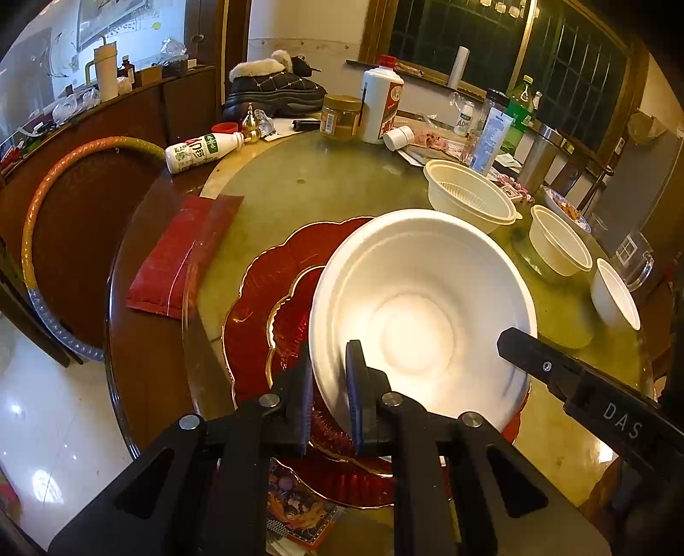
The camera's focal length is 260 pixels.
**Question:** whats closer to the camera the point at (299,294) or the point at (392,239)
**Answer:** point at (392,239)

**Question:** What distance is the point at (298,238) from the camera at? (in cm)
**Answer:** 18.8

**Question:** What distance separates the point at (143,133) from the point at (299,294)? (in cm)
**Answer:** 119.2

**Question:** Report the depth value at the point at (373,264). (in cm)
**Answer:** 14.0

